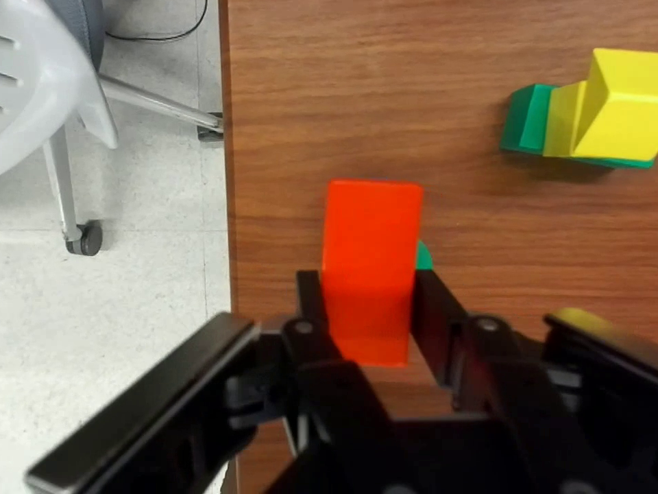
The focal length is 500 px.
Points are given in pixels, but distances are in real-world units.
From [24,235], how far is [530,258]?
42.49 inches

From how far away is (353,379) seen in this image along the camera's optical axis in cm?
9.9

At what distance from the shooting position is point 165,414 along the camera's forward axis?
3.57 inches

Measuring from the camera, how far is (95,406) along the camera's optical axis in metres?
1.101

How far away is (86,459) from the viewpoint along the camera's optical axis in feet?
0.262

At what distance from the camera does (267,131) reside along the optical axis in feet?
0.861

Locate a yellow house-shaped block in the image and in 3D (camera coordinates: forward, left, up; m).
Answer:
(637, 110), at (0.186, -0.107, 0.048)

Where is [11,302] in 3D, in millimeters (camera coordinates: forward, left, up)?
(1067, 707, -125)

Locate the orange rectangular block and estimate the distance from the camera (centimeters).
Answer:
(373, 232), 16.0 centimeters

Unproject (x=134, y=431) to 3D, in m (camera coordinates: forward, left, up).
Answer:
(0.086, 0.034, -0.033)

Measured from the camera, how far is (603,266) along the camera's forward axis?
272 mm

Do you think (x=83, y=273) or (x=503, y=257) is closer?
(x=503, y=257)

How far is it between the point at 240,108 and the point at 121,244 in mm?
870

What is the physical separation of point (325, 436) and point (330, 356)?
27 mm

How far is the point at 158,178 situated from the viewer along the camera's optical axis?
1006 millimetres

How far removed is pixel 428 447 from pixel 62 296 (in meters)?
1.144

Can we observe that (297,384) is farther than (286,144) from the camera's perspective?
No

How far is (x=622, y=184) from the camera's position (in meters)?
0.264

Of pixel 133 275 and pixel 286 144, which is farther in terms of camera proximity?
pixel 133 275
